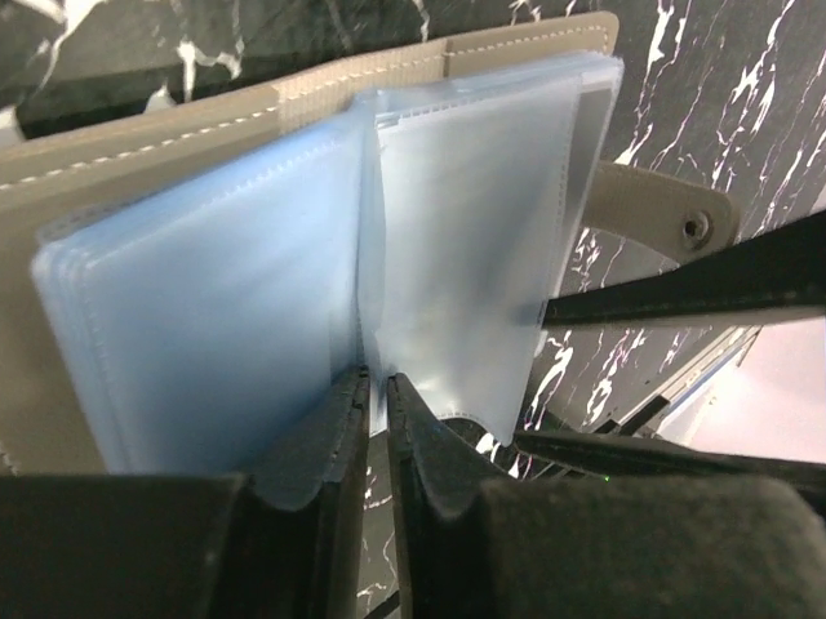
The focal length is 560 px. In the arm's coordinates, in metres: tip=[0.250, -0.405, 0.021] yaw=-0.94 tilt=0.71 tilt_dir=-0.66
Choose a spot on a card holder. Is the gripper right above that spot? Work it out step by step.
Card holder: pixel (358, 248)
Where the gripper would land: (374, 381)
Gap right in the picture ~ -0.003 m
Gap up in the picture ~ 0.043 m
Picture right, in the arm's axes = (cos(yaw), sin(yaw)) = (cos(-0.94), sin(-0.94)) = (0.590, -0.808)
Picture up, in the arm's axes = (-sin(yaw), cos(yaw)) = (0.808, 0.590)
Move = gap right * picture right + gap up * picture up = -0.003 * (0.590, -0.808) + 0.043 * (0.808, 0.590) = (0.033, 0.028) m
Target = tip + move = (0.250, -0.405) + (0.033, 0.028) = (0.283, -0.377) m
Length of the move = sqrt(0.033**2 + 0.028**2) = 0.043 m
Lined up (within 0.02 m)? 0.043 >= 0.02, so no
